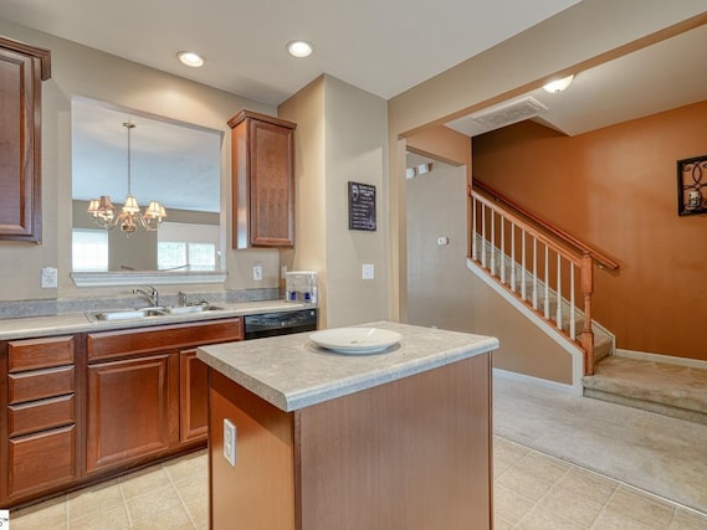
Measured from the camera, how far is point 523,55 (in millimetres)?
2328

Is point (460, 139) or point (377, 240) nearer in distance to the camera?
point (377, 240)

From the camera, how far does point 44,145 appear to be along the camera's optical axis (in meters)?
2.22

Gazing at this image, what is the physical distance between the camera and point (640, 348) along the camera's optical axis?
397 cm

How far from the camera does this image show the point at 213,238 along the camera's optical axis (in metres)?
3.21

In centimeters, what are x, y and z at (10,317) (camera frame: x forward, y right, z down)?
(210, -201, 31)

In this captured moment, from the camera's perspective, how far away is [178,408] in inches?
85.6

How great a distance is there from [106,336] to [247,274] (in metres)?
1.30

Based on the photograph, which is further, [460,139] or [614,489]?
[460,139]

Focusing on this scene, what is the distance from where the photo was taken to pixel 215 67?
2641mm

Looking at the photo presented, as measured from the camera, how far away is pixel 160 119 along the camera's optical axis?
8.91ft

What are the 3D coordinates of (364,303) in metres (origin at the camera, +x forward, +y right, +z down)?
(3.06, 0.09, 0.32)

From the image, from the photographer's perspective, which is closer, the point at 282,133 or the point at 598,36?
the point at 598,36

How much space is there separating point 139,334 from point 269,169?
1.56 meters

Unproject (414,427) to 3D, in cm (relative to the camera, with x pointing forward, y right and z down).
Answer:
(107, 18, 48)

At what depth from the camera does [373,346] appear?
115cm

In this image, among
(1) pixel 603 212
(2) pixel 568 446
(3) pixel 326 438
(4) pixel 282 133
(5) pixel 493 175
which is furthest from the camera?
(5) pixel 493 175

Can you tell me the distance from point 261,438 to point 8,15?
2.81m

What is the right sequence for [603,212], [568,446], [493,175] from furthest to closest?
[493,175] → [603,212] → [568,446]

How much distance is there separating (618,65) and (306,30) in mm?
2424

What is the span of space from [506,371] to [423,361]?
127 inches

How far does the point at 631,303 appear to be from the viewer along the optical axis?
4037 mm

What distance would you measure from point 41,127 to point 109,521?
2.18 m
